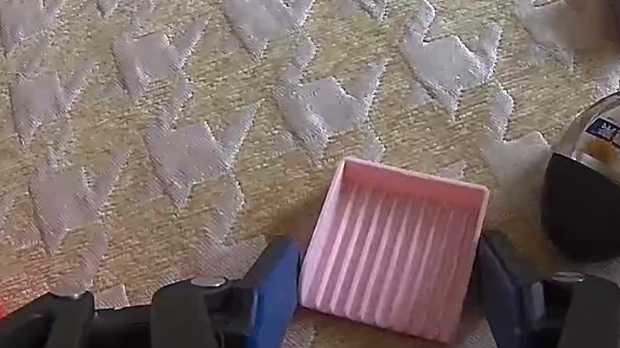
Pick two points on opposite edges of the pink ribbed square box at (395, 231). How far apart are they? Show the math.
Real size ≈ 4.1 cm
Edges: (373, 324), (410, 171)
Size in the image = √((410 − 373)² + (324 − 171)²) = 157 px
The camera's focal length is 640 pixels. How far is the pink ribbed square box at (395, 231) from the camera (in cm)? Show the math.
Depth = focal length × real size ÷ size in the image = 640 × 4.1 ÷ 157 = 16.7 cm
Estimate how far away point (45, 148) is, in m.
0.193
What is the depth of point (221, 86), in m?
0.206
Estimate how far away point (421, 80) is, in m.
0.205
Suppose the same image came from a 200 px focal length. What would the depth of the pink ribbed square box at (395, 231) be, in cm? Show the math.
Depth = focal length × real size ÷ size in the image = 200 × 4.1 ÷ 157 = 5.2 cm
